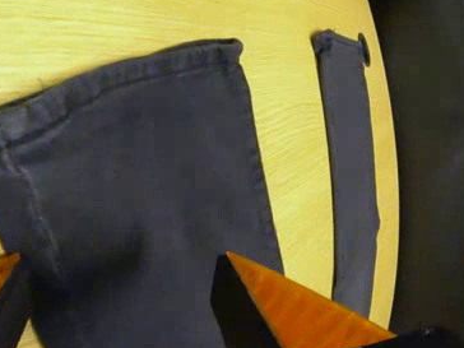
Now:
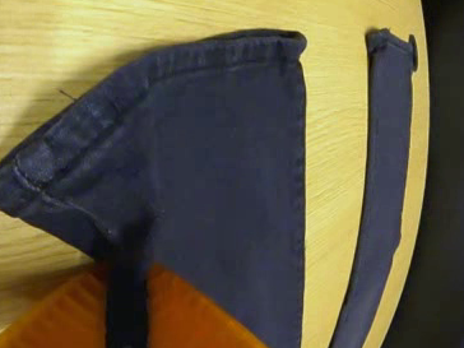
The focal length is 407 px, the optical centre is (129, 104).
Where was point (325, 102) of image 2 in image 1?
[276, 99]
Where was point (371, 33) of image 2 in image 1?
[316, 35]
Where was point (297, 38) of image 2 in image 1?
[235, 43]
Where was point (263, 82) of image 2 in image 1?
[209, 84]
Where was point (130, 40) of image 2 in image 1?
[102, 57]
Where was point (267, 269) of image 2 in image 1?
[248, 247]
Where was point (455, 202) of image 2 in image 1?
[430, 183]
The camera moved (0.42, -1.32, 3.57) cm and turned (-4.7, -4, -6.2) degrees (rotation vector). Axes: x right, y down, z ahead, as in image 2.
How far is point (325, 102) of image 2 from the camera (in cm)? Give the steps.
In image 1: (276, 99)
Lens distortion: too large to triangulate
Depth by eye ≈ 25.3 cm
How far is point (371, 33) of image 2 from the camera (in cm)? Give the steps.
In image 1: (316, 35)
Lens distortion: too large to triangulate
Depth by eye ≈ 31.2 cm
